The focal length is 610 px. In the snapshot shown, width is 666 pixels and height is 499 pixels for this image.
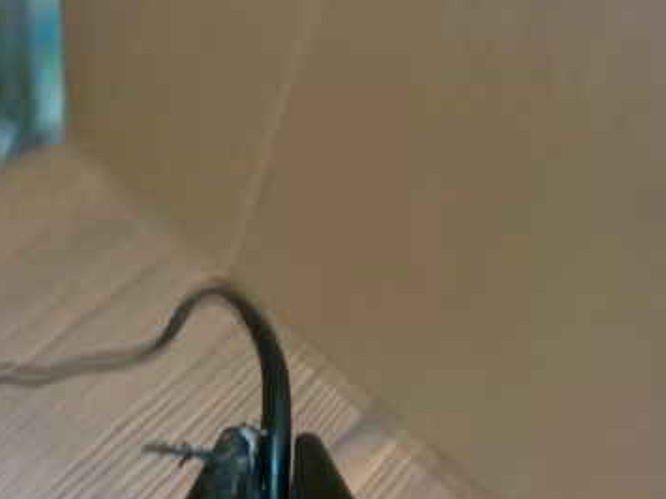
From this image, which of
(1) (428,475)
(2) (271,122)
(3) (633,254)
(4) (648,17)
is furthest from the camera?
(1) (428,475)

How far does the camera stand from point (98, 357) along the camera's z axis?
45.0 cm

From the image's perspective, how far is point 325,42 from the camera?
330 mm

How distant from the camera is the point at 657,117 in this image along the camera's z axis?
0.256 metres

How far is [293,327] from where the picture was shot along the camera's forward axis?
50.4cm

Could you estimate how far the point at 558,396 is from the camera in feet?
1.221

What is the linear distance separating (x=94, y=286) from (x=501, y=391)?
320mm

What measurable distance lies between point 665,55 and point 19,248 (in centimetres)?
46.4

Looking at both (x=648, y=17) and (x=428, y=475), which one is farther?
(x=428, y=475)

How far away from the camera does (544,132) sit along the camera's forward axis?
0.287 m

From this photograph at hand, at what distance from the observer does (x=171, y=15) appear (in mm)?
391

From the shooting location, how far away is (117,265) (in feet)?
1.649

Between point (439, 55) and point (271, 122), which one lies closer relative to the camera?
point (439, 55)

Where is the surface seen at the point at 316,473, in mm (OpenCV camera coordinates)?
(-2, 28, 77)

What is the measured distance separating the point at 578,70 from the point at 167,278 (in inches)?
14.21

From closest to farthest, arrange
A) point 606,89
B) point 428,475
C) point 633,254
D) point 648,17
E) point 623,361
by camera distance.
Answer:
point 648,17 → point 606,89 → point 633,254 → point 623,361 → point 428,475

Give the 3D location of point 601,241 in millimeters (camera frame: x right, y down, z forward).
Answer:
(127, -4, 301)

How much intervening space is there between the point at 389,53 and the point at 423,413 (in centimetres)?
26.9

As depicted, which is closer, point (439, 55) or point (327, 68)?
point (439, 55)

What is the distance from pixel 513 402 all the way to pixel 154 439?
0.246 metres

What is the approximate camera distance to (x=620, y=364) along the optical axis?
33.3 cm

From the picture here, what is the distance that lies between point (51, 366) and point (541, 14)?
15.38 inches

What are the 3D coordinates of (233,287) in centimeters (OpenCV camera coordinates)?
(-8.7, 3.3, 52.2)
